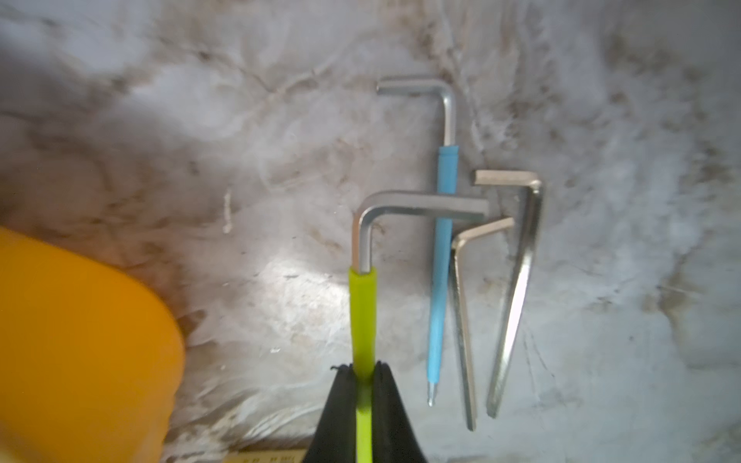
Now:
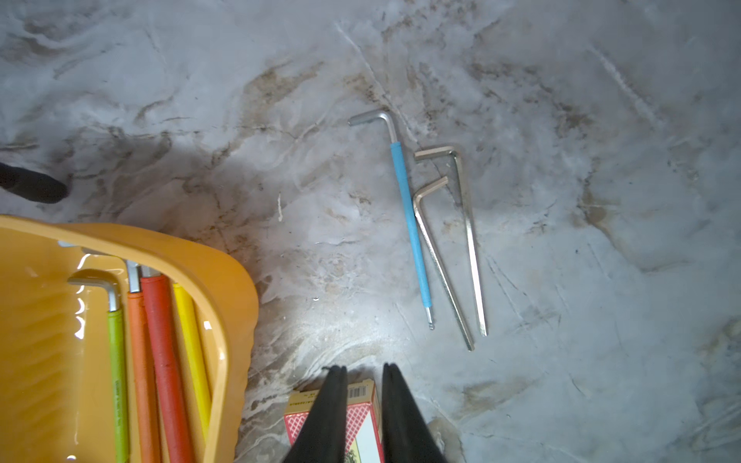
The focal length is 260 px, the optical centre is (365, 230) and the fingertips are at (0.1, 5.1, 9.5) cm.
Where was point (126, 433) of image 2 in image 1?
out of view
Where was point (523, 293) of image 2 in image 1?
[551, 374]
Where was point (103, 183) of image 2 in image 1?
out of view
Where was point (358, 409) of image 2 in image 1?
out of view
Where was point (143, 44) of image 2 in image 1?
out of view
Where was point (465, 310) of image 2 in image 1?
[477, 384]
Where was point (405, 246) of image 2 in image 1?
[421, 300]
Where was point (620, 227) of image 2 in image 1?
[692, 318]
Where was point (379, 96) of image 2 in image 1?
[442, 50]
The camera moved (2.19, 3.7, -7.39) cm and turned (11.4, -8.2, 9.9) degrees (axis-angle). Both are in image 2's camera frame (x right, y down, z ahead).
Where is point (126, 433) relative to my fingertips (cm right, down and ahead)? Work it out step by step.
Same point in image 1: out of view, so can't triangulate
Depth by eye ≈ 20.6 cm
Right of the camera ≈ -19.0 cm
Down from the camera ≈ 15.0 cm
Offset = (right, down, depth) - fingertips = (-19.0, 15.0, 20.6) - (0.1, 5.1, 9.5) = (-19.1, 9.9, 11.1) cm
Between the fingers? no
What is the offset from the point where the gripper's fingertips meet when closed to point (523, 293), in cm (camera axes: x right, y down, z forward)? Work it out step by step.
Same point in image 1: (551, 374)
Lens distortion: small
Without the rotation = (551, 374) rotated by (-11.4, 8.2, -9.9) degrees = (685, 429)
Shift in x = 685 - 523 = 162 px
Pixels from centre = 685 - 365 = 320 px
Depth = (focal length * move right - pixels from centre * move ahead) / shift = (260 * 2.19 - 320 * (-7.39)) / 162 = (569.4 - (-2364.8)) / 162 = 2934.2 / 162 = 18.1 cm
Right of the camera ≈ 11.1 cm
Down from the camera ≈ 4.1 cm
Offset = (right, down, depth) - fingertips = (11.1, 4.1, 18.1) - (0.1, 5.1, 9.5) = (11.0, -1.0, 8.6) cm
Between the fingers? no
